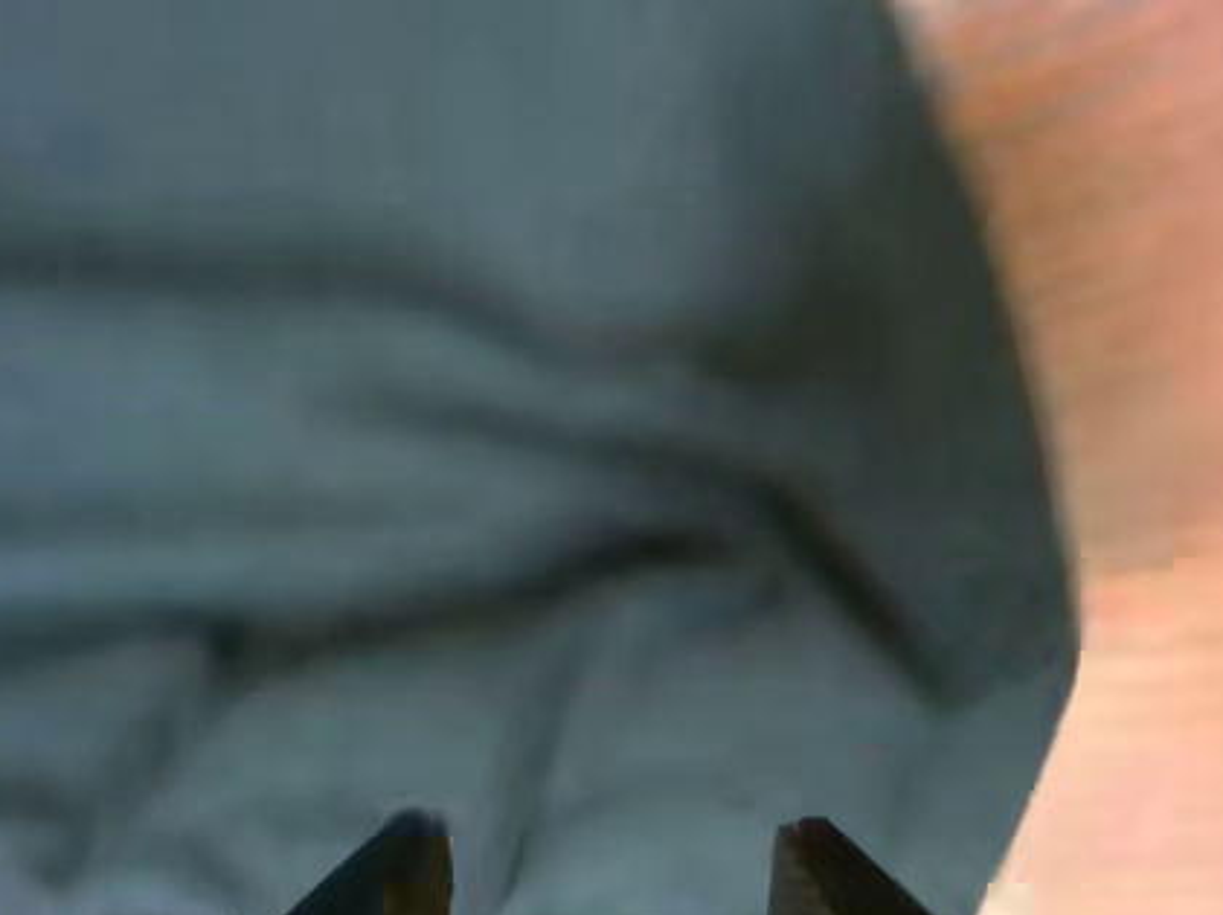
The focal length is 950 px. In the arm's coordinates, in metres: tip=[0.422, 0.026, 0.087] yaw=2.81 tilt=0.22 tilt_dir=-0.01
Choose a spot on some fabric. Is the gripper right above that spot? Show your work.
Fabric: at (358, 437)
Where the gripper would land: (717, 471)
Gap right in the picture: about -0.073 m
Gap up in the picture: about 0.000 m
Picture right, in the arm's axes = (cos(yaw), sin(yaw)) = (cos(2.81), sin(2.81)) = (-0.946, 0.326)
Picture up, in the arm's axes = (-sin(yaw), cos(yaw)) = (-0.326, -0.946)
Move = gap right * picture right + gap up * picture up = -0.073 * (-0.946, 0.326) + 0.000 * (-0.326, -0.946) = (0.069, -0.024) m
Target = tip + move = (0.422, 0.026) + (0.069, -0.024) = (0.491, 0.002) m
Distance to move = sqrt(0.069^2 + (-0.024)^2) = 0.073 m
Lined up (within 0.02 m)? 0.073 >= 0.02, so no
